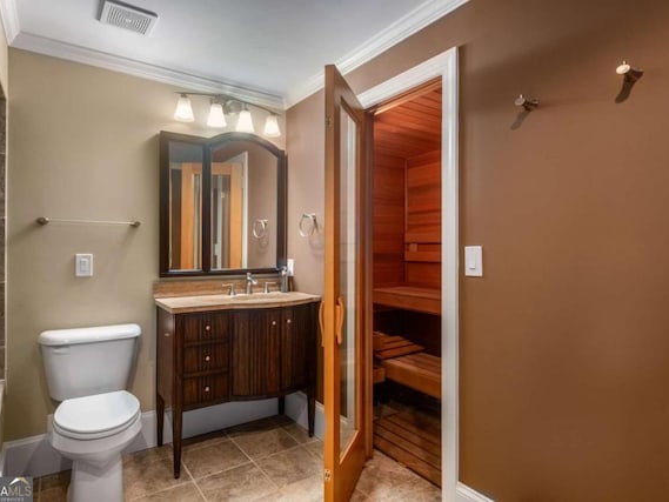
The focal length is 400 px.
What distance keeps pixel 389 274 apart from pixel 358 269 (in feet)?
4.81

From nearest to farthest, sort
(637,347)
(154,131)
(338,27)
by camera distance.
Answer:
(637,347)
(338,27)
(154,131)

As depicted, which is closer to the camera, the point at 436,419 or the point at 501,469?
the point at 501,469

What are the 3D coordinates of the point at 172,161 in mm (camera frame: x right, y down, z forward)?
(-1049, -578, 2602)

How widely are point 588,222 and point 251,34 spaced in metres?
1.86

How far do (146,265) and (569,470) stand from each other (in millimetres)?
2403

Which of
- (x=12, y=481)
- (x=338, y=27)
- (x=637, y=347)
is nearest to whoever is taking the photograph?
(x=637, y=347)

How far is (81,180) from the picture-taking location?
2.33m

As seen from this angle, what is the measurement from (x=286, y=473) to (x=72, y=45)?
2676 mm

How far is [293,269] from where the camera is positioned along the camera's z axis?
2976 mm

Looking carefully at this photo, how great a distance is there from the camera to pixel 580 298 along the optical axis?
1.40 metres

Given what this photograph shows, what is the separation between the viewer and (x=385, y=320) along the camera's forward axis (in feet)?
11.7

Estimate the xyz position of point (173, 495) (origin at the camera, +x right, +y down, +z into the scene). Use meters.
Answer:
(-0.80, 1.22, 2.01)

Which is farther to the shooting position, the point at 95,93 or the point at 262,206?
the point at 262,206

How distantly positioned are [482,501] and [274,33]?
2452mm

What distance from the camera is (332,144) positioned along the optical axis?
168 cm

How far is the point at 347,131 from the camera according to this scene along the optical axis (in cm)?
206

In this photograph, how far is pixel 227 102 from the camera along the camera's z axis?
9.08 feet

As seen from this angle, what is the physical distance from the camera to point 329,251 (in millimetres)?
1716

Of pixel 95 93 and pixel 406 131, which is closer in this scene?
pixel 95 93

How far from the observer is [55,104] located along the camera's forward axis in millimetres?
2262

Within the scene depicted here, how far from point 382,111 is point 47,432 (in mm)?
2594

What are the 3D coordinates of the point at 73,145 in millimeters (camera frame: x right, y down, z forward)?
(-1499, -608, 2311)
